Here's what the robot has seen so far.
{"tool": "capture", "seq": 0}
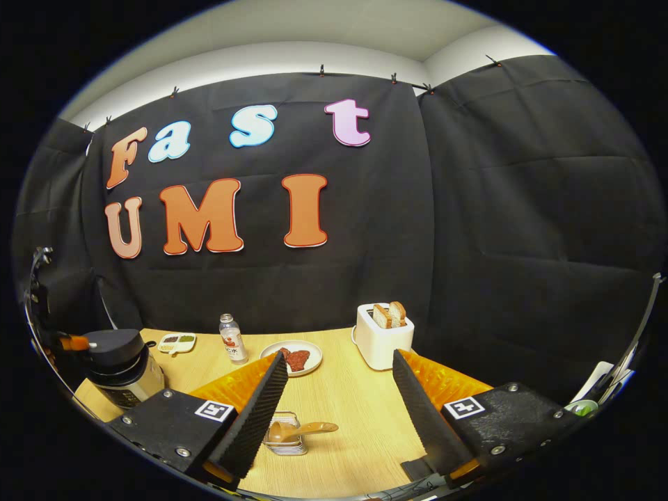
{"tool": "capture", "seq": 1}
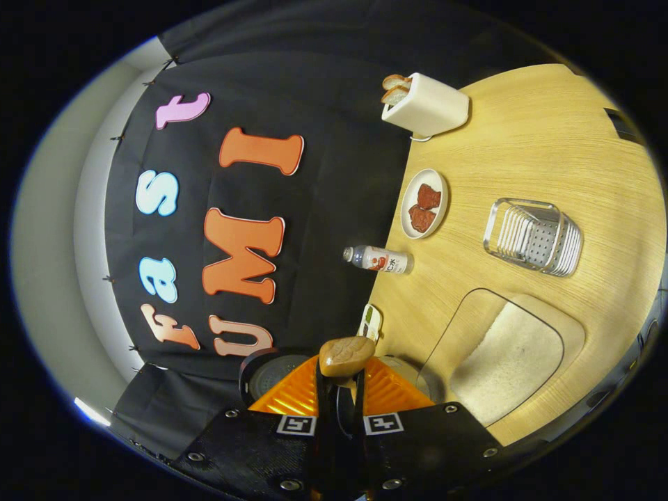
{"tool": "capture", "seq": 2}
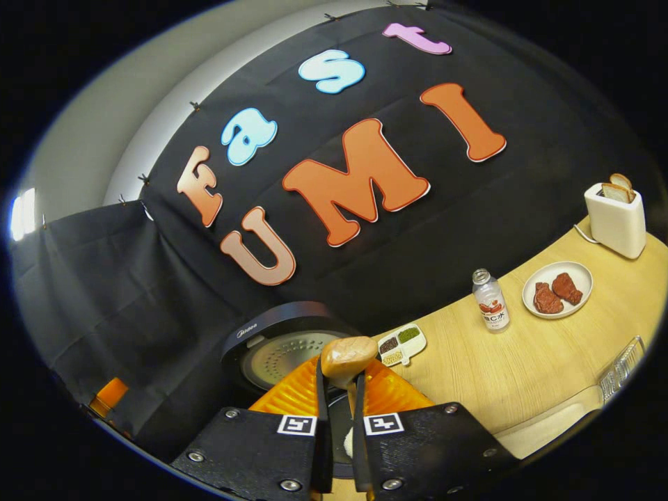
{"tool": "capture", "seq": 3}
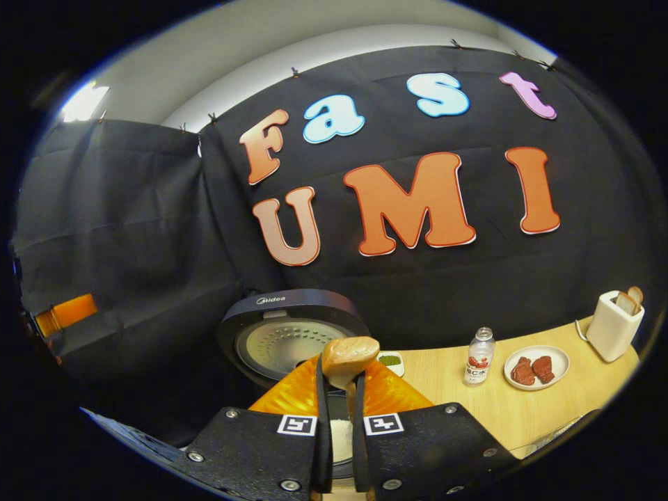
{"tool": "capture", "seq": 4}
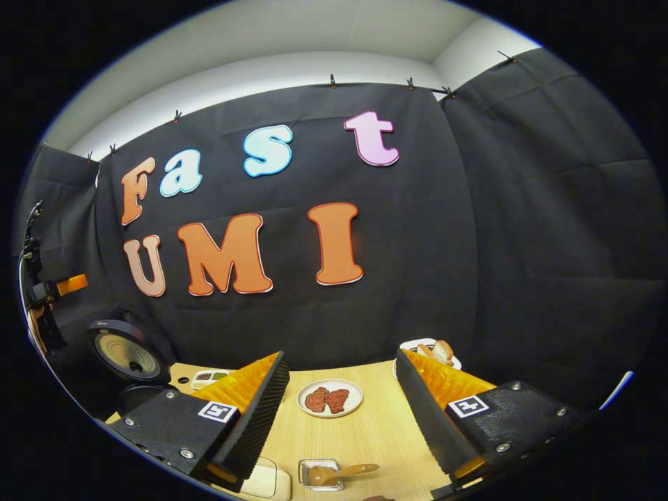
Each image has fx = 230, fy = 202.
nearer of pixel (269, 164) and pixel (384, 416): pixel (384, 416)
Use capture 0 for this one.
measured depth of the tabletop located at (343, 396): 424 mm
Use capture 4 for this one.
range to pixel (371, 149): 725 mm
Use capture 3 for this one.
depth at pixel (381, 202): 655 mm
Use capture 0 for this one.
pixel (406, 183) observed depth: 850 mm
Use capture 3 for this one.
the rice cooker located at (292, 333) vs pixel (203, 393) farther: pixel (203, 393)
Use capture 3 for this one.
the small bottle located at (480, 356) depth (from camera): 362 mm
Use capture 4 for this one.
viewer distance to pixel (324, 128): 714 mm
